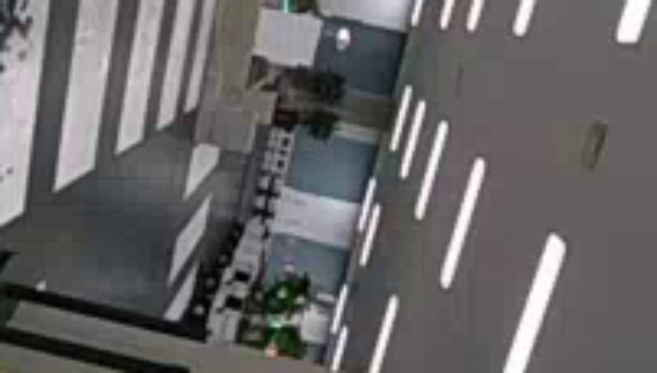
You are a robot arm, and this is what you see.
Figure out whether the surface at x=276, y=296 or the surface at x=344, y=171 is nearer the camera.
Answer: the surface at x=276, y=296
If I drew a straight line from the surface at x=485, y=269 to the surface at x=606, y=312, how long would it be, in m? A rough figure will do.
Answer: about 2.2 m
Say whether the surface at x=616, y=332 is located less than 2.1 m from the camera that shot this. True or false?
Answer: false
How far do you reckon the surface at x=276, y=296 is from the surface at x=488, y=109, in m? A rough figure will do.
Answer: about 5.4 m
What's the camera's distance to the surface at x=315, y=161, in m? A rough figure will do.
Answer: about 15.6 m
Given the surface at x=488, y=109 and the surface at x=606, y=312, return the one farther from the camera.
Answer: the surface at x=488, y=109
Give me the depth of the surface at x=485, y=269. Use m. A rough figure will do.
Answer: about 5.7 m
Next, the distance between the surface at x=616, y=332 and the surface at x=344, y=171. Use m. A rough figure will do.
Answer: about 12.3 m
